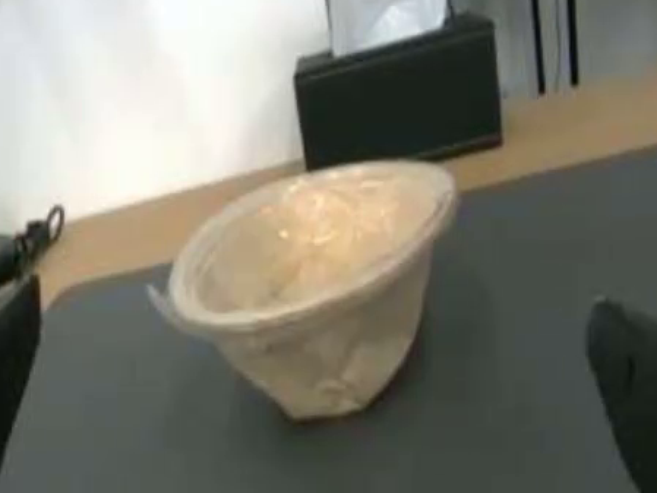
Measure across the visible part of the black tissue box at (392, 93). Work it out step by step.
Actual size ~ 19.5 cm
Edges: (297, 106), (498, 79)
Size in the image = sqrt((498 - 297)**2 + (106 - 79)**2) = 203 px
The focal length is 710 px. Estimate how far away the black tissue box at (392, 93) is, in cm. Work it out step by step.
Distance from the camera = focal length * actual size / size in the image = 710 * 19.5 / 203 = 68.2 cm
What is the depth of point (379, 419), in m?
0.369
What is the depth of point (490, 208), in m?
0.559
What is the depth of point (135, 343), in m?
0.528
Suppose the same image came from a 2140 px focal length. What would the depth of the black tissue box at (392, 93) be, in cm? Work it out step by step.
Distance from the camera = focal length * actual size / size in the image = 2140 * 19.5 / 203 = 205.6 cm
